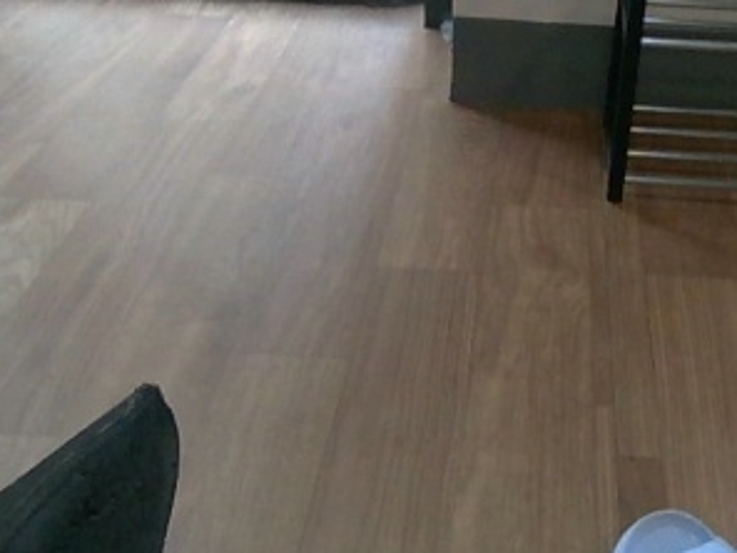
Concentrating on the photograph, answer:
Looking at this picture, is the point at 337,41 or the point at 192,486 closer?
the point at 192,486

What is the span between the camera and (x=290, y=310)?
95.1cm

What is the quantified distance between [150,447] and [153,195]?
3.524 feet

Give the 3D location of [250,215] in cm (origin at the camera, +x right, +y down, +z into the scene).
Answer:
(-12.5, -6.7, 109.5)

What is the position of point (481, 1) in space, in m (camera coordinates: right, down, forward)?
(0.144, -0.351, 1.242)

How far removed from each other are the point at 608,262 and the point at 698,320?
11.9 centimetres

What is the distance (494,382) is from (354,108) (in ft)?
1.828

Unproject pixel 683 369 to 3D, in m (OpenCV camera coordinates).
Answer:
(0.274, 0.081, 0.846)

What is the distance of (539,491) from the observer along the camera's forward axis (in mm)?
754

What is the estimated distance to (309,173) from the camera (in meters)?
1.167

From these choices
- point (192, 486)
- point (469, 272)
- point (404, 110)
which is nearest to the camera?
point (192, 486)

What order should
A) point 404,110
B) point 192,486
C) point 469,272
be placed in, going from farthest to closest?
point 404,110
point 469,272
point 192,486

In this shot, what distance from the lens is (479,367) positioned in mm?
868

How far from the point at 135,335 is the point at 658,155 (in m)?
0.612

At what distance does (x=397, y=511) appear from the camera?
2.458 ft

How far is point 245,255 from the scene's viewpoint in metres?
1.031

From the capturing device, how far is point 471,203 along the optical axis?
1090mm

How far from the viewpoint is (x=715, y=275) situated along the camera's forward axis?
953 mm

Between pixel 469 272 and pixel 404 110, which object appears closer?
pixel 469 272

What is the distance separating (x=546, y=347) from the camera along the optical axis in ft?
2.897

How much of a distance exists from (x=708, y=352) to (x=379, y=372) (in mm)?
291

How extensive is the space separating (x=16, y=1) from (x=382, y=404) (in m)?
1.180

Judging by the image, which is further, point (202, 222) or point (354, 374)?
point (202, 222)
